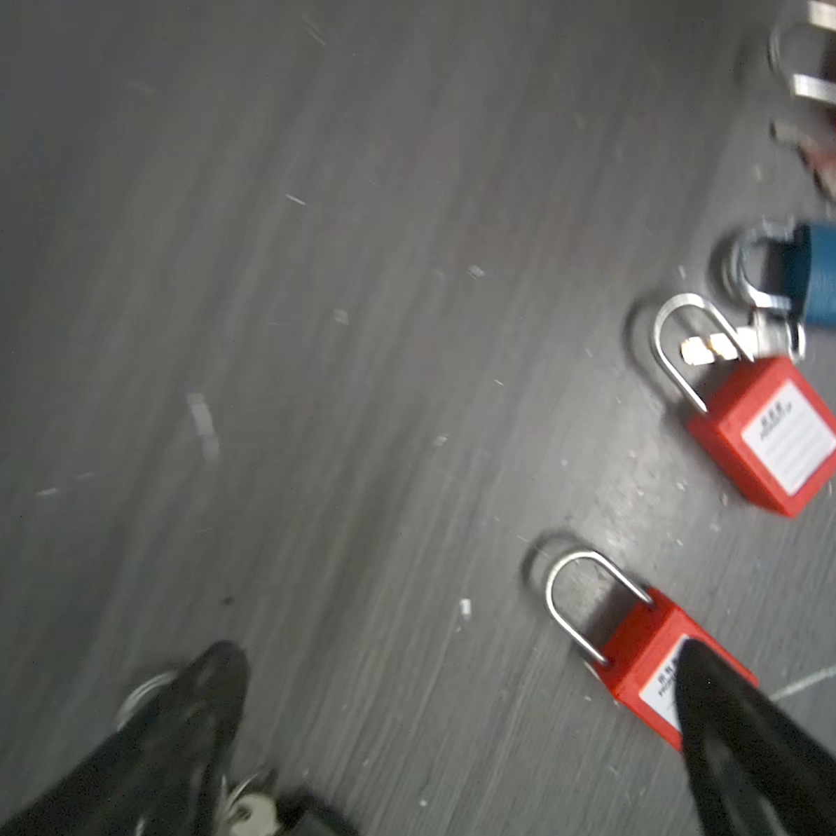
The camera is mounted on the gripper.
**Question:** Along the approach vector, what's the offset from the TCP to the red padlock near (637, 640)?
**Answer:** 5.8 centimetres.

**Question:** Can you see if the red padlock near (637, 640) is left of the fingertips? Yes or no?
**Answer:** No.

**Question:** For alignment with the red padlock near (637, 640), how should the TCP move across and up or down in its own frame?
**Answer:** Right by 7.0 centimetres, then down by 6.6 centimetres.

